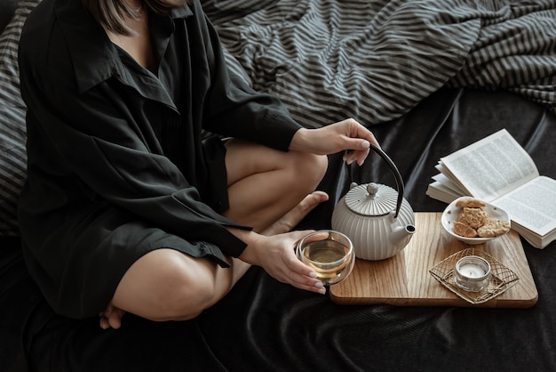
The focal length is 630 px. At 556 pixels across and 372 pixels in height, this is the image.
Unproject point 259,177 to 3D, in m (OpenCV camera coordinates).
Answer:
(-0.04, -0.02, 1.30)

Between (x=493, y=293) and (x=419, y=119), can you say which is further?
(x=419, y=119)

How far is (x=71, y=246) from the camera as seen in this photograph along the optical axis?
1089 millimetres

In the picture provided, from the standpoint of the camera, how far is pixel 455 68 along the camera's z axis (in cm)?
164

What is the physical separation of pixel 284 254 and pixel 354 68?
771mm

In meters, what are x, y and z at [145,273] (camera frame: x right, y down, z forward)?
(-0.22, 0.14, 1.03)

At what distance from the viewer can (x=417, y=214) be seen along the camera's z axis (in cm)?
133

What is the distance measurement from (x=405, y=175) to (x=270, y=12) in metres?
0.71

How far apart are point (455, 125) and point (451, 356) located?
69cm

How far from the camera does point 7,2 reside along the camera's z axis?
1613 mm

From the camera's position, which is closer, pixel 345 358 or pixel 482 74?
pixel 345 358

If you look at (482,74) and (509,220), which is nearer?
(509,220)

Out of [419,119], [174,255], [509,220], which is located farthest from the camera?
[419,119]

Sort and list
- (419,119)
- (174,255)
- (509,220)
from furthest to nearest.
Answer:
(419,119) > (509,220) > (174,255)

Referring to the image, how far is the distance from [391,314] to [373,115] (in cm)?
59

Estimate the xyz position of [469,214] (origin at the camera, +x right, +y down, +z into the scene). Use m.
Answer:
(0.38, 0.06, 1.26)

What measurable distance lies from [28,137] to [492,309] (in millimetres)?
898

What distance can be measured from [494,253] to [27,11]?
121cm

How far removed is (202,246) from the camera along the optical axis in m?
1.10

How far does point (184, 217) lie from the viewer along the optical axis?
108cm

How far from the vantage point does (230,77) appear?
52.8 inches

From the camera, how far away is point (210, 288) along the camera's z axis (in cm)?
110

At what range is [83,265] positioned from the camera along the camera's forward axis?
42.2 inches
